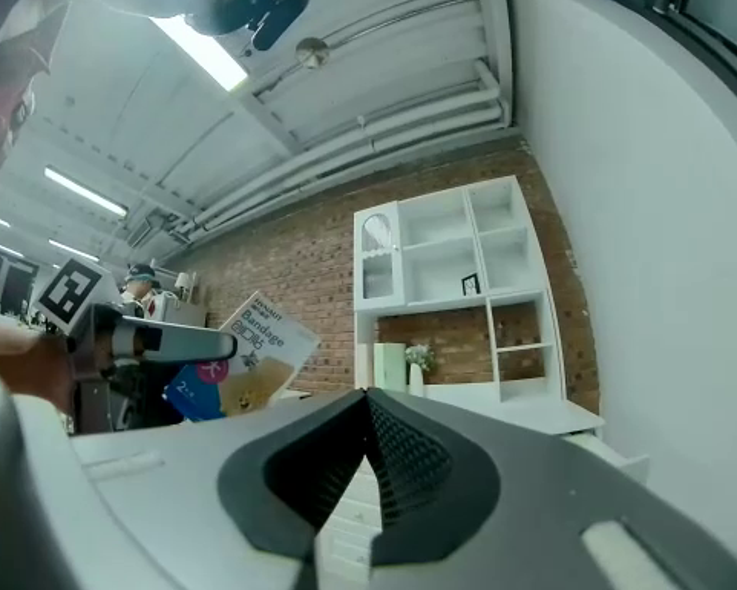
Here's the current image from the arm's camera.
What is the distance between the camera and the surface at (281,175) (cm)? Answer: 193.8
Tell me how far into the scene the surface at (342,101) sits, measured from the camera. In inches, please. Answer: 60.1
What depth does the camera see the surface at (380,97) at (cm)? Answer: 148.5
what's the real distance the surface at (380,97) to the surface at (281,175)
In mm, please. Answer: 1116
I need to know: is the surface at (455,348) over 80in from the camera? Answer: no
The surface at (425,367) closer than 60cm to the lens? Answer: no
